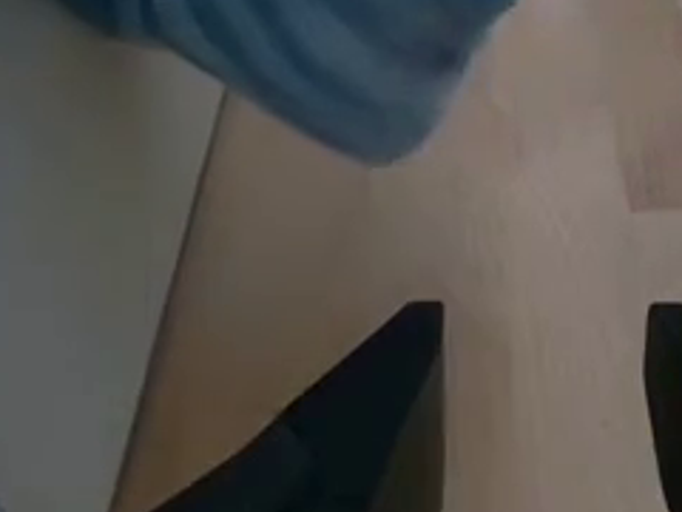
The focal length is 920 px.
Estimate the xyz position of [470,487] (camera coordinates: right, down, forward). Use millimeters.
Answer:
(32, 56, 226)

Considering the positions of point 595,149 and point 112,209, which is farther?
point 595,149

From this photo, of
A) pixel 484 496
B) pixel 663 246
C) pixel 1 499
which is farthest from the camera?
pixel 663 246

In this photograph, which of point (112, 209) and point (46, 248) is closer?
point (46, 248)

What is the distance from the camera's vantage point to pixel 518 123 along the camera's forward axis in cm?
33.0

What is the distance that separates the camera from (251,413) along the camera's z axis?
0.827 ft

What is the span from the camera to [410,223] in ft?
0.979

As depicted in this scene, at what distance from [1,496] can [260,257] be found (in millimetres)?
127

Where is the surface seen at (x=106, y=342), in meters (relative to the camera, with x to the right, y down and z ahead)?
(-0.056, 0.021, 0.238)

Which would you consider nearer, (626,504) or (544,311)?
(626,504)

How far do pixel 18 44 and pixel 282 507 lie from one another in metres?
0.152

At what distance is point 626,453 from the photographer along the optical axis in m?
0.226

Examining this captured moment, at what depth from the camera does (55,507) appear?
20.7cm

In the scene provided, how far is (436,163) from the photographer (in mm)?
319

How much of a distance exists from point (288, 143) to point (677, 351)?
0.259m

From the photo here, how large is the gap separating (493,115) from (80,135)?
164mm

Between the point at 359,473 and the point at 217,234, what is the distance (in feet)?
0.797

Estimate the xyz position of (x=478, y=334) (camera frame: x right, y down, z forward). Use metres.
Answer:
(0.040, 0.022, 0.260)

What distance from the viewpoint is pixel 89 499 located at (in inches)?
8.77

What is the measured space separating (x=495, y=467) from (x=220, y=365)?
0.083 metres

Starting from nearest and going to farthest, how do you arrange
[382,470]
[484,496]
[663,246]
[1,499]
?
[382,470] → [1,499] → [484,496] → [663,246]

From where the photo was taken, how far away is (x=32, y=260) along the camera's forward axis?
0.197 metres

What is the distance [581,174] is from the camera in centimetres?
30.4
